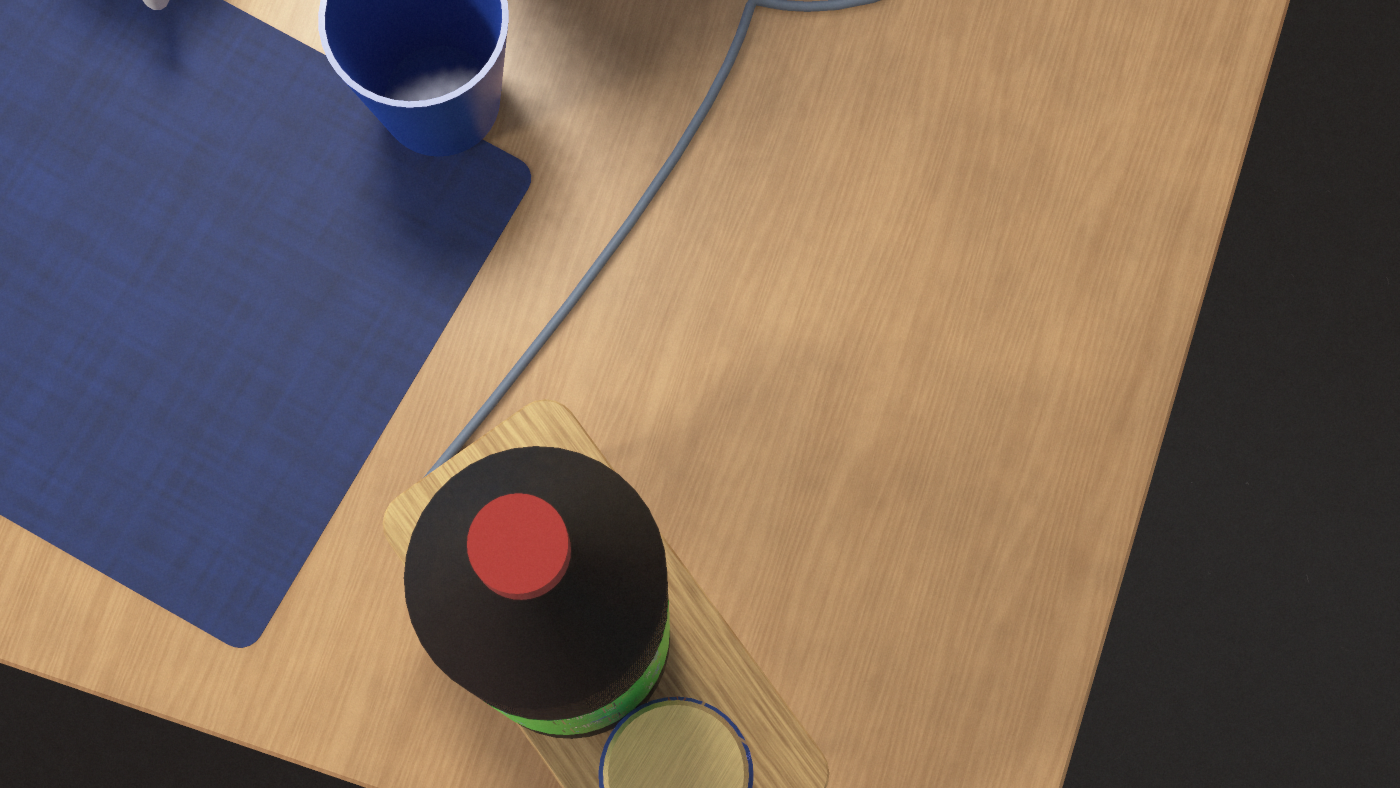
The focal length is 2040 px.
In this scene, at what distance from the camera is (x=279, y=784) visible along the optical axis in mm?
1892

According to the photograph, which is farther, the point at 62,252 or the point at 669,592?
the point at 62,252

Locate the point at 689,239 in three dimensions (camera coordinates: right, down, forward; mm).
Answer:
(-5, -79, 1041)

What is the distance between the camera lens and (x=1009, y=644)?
1000 millimetres

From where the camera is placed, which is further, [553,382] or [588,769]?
[553,382]

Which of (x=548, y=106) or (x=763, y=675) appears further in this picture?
(x=548, y=106)

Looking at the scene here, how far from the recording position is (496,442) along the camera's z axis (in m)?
0.93

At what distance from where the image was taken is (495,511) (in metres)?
0.61

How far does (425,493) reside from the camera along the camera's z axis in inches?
36.32

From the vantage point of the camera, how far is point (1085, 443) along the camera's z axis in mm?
1021

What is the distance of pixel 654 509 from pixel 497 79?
223 mm

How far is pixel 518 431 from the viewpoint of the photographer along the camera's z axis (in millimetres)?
929

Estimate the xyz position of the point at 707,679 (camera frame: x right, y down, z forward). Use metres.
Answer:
(0.003, 0.127, 0.907)

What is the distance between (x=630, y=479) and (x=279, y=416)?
0.18m

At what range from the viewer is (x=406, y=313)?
1.03 meters

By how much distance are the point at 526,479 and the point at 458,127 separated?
379 millimetres

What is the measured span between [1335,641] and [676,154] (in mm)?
1134
